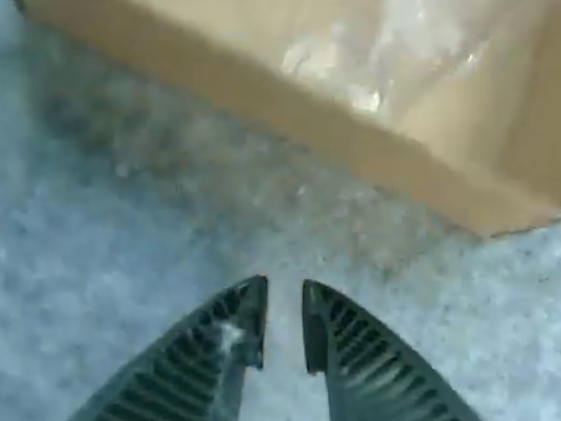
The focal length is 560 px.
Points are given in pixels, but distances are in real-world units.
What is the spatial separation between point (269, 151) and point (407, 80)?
2.00 inches

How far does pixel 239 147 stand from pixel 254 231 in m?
0.024

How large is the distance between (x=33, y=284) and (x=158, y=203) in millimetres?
35

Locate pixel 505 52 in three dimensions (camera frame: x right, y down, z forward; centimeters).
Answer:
(7.6, -5.3, 18.4)

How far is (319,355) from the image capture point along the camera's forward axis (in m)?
0.112

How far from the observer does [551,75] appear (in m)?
0.168

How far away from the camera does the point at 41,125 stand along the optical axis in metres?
0.152

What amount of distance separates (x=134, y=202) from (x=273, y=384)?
2.36 inches

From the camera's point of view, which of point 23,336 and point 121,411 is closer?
point 121,411

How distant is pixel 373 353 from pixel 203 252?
2.56 inches

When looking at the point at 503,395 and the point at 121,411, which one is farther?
the point at 503,395

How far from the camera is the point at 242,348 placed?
0.346ft

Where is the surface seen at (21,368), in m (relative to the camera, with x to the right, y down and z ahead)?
(-0.060, 0.037, 0.139)

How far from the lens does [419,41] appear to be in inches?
7.01

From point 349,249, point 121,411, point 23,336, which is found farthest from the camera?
point 349,249

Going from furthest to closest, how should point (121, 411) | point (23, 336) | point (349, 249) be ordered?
point (349, 249) > point (23, 336) > point (121, 411)

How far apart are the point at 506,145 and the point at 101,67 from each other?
4.89 inches

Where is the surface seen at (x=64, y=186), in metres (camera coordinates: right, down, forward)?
(-0.055, -0.006, 0.149)

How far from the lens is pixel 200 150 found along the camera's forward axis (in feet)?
0.520

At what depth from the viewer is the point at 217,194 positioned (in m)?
0.157

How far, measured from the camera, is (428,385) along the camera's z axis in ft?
0.305

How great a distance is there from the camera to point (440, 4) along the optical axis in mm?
183

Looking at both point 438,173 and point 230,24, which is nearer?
point 438,173
